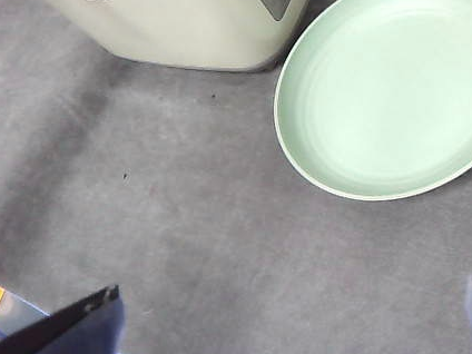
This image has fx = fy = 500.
Input: To be centred horizontally in the shot, must the plate at pixel (404, 84) move to the right or to the left?
Output: left
Input: State whether the cream boxy toaster lies to the right or left of the plate at pixel (404, 84) as seen in the image.
Output: left
Input: Along the gripper's pointing axis, does a displacement of 0.48 m bring the fingertips beyond the plane level with the cream boxy toaster?
Output: yep
Input: Based on this camera view, which vertical direction (up or down) moves the gripper toward the cream boxy toaster?
Output: up
Input: In the image, should the cream boxy toaster move up or down to reach the plate at pixel (404, 84)?
Output: down
